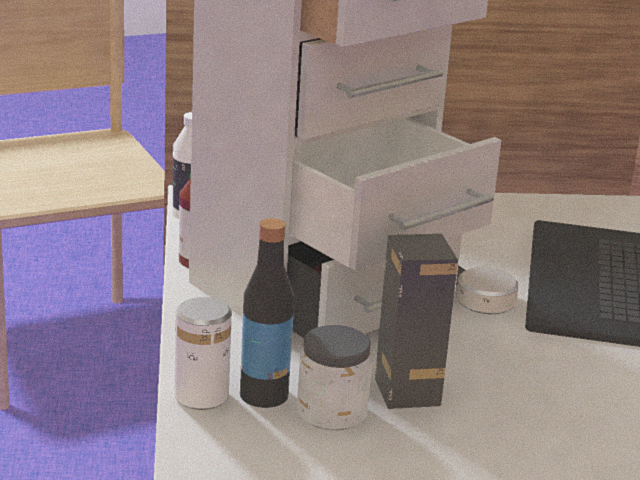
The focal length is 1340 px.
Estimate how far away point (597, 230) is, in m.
2.116
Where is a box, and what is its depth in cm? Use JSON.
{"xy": [415, 320], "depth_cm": 158.3}
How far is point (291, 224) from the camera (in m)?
1.714
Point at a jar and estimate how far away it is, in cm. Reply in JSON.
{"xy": [334, 377], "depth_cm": 154.5}
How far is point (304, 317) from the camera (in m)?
1.742
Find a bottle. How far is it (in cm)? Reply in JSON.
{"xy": [267, 323], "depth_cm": 156.8}
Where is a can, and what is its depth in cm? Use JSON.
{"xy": [202, 352], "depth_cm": 156.7}
